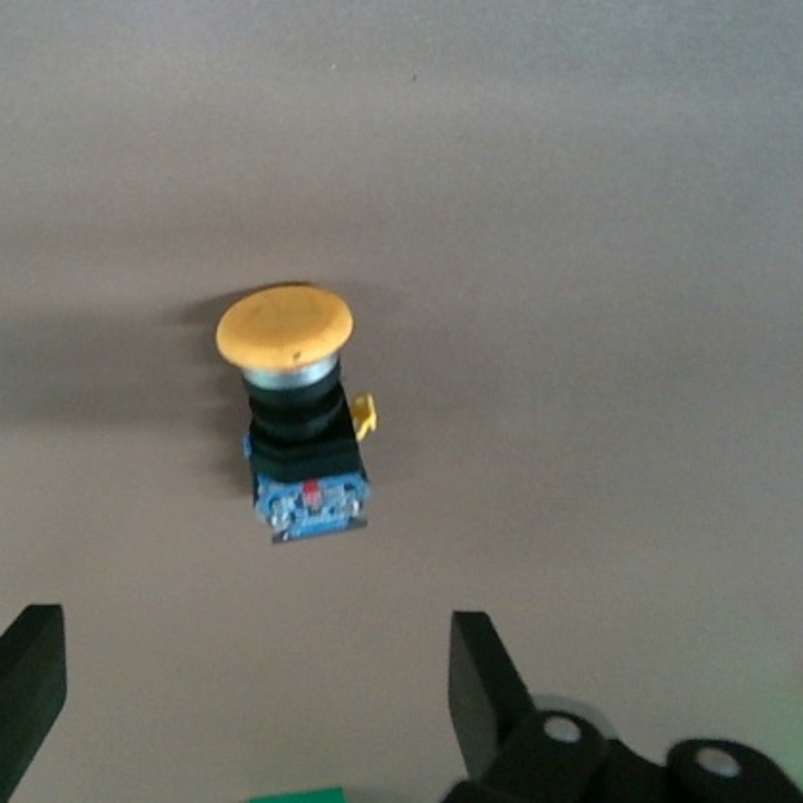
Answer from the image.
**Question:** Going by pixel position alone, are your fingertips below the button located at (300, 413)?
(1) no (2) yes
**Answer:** (2)

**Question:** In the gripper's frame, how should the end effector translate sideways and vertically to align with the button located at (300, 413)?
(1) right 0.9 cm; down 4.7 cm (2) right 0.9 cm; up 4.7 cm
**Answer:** (2)

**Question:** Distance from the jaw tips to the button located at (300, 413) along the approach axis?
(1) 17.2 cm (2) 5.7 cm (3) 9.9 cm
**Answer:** (2)

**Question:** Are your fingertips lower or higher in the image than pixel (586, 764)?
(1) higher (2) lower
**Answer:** (1)

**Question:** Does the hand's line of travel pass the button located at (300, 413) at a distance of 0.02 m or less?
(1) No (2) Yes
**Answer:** (1)

